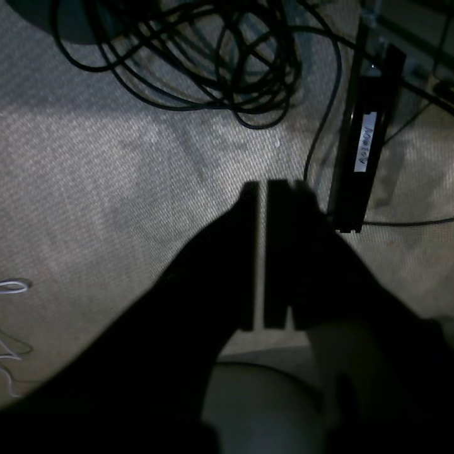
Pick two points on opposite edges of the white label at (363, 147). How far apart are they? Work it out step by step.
Physical span ≈ 10.5 cm
Endpoints: (359, 172), (370, 113)
Span in pixels = √((370 − 359)² + (172 − 113)²) = 60 px
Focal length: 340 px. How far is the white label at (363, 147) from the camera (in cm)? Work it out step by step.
Distance from the camera = focal length × physical span ÷ span in pixels = 340 × 10.5 ÷ 60 = 59.5 cm
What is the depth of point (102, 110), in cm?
63.7
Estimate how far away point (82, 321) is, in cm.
100.3
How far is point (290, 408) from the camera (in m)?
1.15
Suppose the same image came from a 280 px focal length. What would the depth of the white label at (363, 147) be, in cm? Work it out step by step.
Distance from the camera = focal length × physical span ÷ span in pixels = 280 × 10.5 ÷ 60 = 49.0 cm
